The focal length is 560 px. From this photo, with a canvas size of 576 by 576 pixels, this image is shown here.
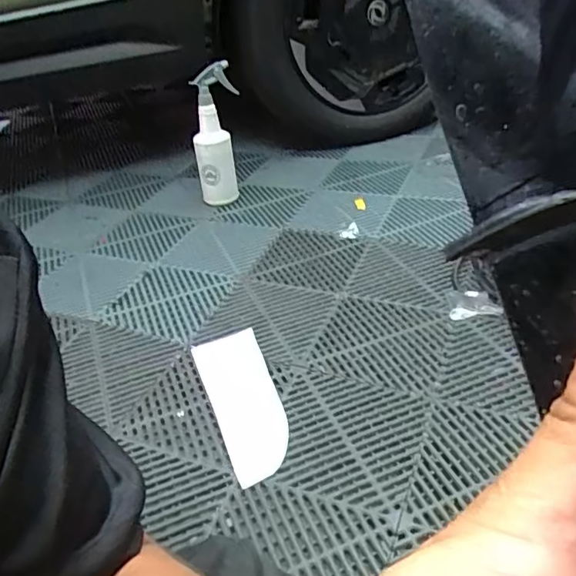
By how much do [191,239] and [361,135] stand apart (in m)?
0.622

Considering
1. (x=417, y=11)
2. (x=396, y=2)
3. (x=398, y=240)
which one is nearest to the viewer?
(x=417, y=11)

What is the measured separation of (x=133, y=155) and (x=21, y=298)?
6.624 ft

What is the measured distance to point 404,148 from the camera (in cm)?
151.3

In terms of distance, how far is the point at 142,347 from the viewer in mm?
911

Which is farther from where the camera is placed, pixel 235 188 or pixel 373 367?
pixel 235 188

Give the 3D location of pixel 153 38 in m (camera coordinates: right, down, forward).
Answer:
(-0.344, -0.640, 1.431)

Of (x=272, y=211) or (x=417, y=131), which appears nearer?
(x=272, y=211)

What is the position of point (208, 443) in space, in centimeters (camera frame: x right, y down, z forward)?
(-10.6, 20.8, 74.4)

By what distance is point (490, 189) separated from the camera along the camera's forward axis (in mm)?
169

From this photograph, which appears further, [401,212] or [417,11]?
[401,212]

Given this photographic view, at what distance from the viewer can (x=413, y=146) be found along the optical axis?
59.30 inches

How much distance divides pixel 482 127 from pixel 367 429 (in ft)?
1.972

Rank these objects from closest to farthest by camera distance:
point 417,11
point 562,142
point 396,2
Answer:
1. point 562,142
2. point 417,11
3. point 396,2

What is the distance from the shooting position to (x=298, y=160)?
1.541 m

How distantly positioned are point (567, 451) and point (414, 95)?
152.8 centimetres

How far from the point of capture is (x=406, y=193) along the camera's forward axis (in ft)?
4.146

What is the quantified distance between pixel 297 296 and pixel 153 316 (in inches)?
10.13

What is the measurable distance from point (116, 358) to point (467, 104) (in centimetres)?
81.4

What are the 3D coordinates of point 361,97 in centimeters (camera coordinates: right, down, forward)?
(19.8, -51.3, 150.4)

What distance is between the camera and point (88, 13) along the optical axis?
150.1 centimetres

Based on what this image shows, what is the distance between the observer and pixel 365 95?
1.501 m

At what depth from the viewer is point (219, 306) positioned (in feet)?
3.268
